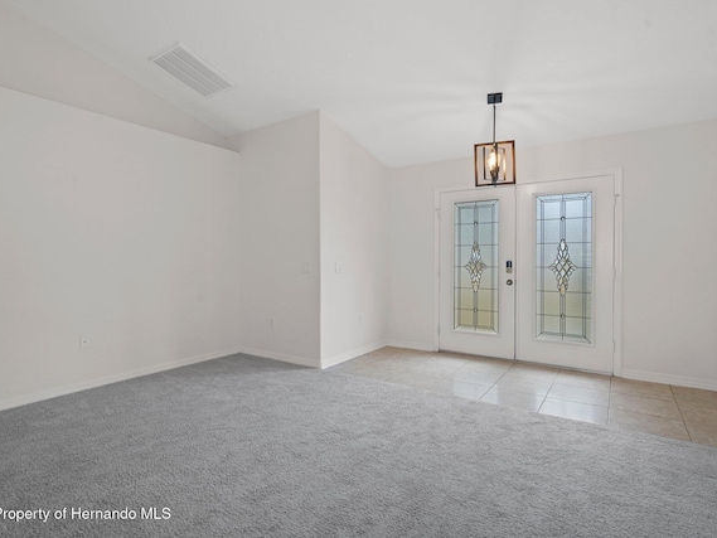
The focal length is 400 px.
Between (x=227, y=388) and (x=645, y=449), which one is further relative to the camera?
(x=227, y=388)

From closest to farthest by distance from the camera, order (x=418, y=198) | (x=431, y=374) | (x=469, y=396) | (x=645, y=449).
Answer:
(x=645, y=449) → (x=469, y=396) → (x=431, y=374) → (x=418, y=198)

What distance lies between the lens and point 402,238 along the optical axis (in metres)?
5.72

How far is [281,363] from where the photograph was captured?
4.75 meters

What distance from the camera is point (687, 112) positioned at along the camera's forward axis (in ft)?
12.5

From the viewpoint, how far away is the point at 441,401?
352 cm

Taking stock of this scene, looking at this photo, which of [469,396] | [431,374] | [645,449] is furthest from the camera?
[431,374]

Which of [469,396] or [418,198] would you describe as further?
[418,198]

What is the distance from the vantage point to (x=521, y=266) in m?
4.84

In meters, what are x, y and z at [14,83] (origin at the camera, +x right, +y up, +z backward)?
(-3.21, 1.73, -3.59)

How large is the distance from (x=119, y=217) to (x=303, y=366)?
2.56 metres

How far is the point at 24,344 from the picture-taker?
339cm

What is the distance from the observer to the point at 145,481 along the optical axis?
85.6 inches

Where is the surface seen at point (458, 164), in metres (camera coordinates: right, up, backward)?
(1.29, 1.36, -5.22)

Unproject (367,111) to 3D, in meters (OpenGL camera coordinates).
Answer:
(0.09, 1.76, -4.44)

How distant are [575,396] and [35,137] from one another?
17.8ft

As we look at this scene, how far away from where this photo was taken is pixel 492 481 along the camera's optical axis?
2234mm

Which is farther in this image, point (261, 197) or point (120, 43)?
point (261, 197)

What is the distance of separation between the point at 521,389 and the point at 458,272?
72.1 inches

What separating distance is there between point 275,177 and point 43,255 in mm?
2524

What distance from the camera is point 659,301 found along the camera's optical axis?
4.11 meters

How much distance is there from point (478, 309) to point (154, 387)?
12.6 feet

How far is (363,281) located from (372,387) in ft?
5.69
